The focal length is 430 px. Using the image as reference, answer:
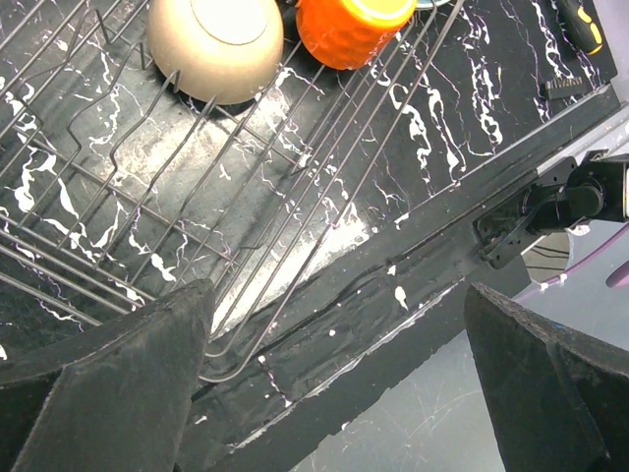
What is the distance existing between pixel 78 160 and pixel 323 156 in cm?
22.2

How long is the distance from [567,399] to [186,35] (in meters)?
0.337

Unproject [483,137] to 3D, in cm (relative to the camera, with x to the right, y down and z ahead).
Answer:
(21.1, -12.4, 51.8)

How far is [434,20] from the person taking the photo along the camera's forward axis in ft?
1.620

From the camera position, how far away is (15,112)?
35.4cm

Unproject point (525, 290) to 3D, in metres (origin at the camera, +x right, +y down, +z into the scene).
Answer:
(0.278, 0.072, 0.540)

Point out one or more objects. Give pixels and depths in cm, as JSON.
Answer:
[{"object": "bowl", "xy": [215, 38], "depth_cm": 32.4}, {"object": "yellow-handled screwdriver", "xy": [580, 24], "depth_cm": 55.0}]

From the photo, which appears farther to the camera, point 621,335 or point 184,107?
point 621,335

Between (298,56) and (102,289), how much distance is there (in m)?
0.288

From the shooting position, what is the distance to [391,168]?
473 mm

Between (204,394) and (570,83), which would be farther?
(570,83)

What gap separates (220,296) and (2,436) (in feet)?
1.157

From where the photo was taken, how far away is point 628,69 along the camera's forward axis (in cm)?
61.2

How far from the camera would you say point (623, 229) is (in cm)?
59.0

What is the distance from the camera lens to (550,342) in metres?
0.086

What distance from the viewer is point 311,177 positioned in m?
0.440

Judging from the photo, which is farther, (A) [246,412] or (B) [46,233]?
(A) [246,412]

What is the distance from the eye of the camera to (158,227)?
39.0cm
